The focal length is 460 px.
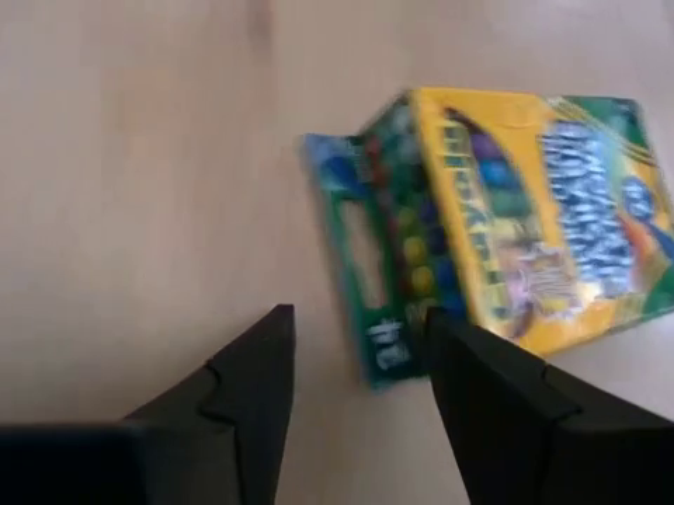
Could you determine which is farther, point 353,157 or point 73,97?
point 353,157

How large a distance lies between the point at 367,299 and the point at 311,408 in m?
0.031

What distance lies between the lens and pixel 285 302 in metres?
0.110

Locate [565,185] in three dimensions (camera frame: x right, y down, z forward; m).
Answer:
(0.062, -0.018, 0.124)

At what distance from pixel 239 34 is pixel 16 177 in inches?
2.67

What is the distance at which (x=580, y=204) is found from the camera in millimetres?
125

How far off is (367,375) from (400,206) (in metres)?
0.043

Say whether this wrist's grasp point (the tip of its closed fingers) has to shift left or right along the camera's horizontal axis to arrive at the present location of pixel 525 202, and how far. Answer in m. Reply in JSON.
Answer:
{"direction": "right", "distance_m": 0.040}

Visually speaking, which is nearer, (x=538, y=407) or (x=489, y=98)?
(x=538, y=407)

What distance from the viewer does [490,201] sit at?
0.110m

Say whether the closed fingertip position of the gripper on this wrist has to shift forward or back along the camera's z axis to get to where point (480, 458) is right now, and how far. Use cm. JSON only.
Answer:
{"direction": "back", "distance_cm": 3.0}

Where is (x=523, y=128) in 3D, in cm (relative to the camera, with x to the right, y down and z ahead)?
(5.0, -3.3, 12.3)

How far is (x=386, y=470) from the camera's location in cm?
11.1

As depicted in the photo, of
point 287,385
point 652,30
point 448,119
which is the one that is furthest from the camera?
point 652,30

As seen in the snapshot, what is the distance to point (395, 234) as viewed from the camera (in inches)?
4.68

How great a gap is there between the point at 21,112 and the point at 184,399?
75 mm

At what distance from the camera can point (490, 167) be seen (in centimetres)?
11.3

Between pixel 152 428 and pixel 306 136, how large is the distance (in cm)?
10.1

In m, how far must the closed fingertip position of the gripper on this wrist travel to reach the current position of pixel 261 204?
0.040

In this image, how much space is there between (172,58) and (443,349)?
3.76 inches

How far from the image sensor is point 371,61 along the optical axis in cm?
14.4

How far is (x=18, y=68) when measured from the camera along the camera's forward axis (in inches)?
3.76

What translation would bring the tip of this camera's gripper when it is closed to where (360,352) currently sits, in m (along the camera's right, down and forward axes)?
(-0.002, 0.007, 0.006)

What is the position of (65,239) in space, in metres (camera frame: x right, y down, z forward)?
(-0.056, -0.003, 0.091)

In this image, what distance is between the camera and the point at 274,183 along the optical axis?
11.7 centimetres

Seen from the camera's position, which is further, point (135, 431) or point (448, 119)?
point (448, 119)

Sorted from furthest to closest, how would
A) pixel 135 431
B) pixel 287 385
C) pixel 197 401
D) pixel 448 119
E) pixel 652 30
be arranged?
pixel 652 30 > pixel 448 119 > pixel 287 385 > pixel 197 401 > pixel 135 431
